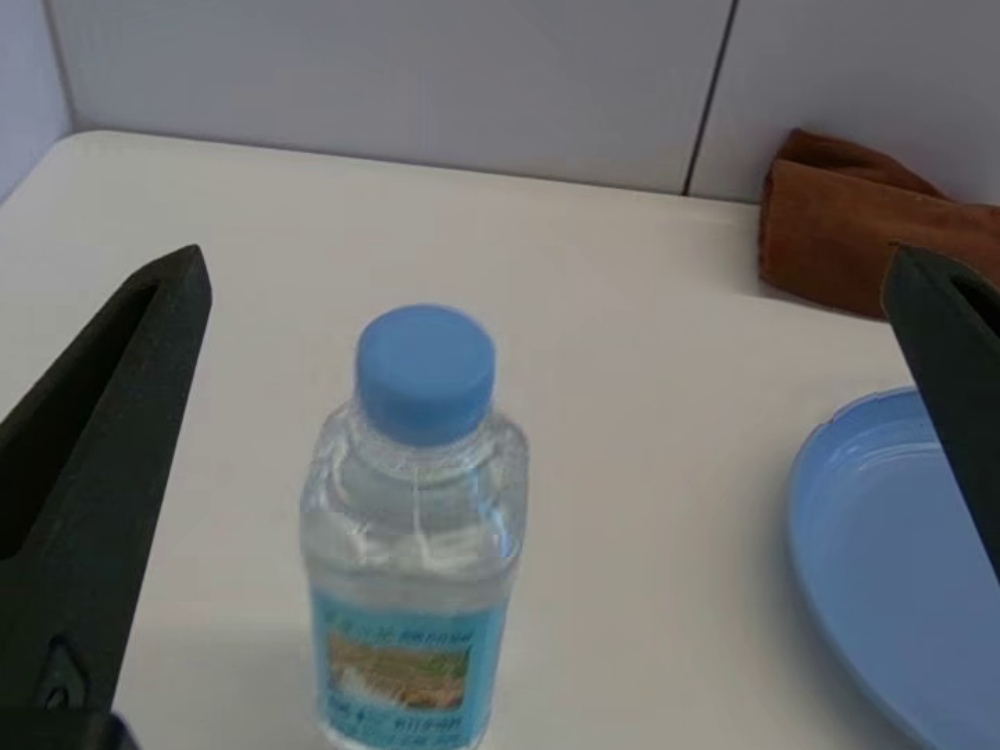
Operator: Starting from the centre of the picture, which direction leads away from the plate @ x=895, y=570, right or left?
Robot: left
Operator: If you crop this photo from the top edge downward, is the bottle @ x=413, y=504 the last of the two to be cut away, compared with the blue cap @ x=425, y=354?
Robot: yes
